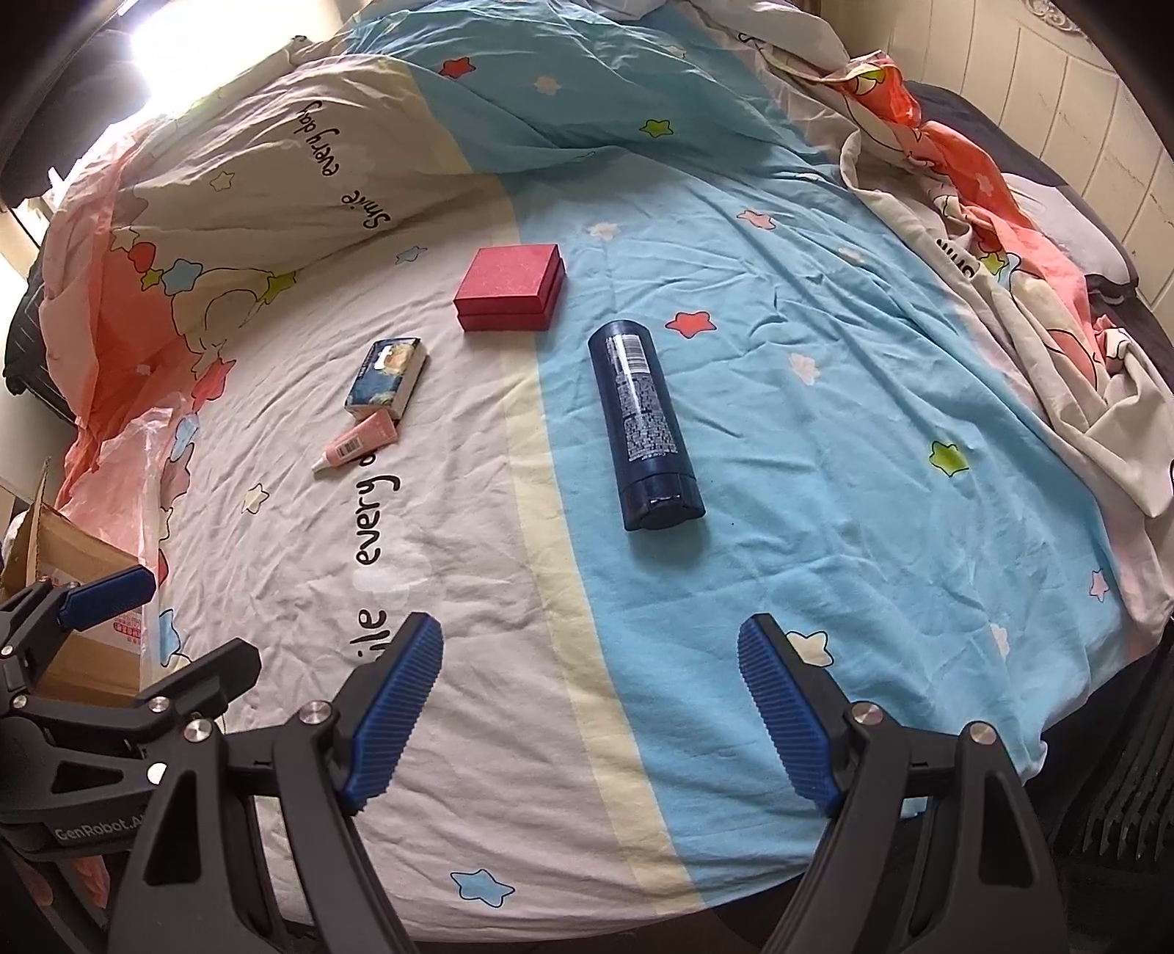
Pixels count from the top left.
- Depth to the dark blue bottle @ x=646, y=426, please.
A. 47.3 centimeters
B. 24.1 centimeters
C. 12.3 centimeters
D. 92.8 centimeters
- B
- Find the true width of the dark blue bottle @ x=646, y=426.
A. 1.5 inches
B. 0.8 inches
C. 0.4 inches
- A
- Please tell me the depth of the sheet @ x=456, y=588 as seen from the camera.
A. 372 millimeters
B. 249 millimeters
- B
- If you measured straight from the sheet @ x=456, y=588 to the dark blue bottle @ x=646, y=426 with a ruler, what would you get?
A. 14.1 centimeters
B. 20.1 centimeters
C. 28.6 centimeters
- A
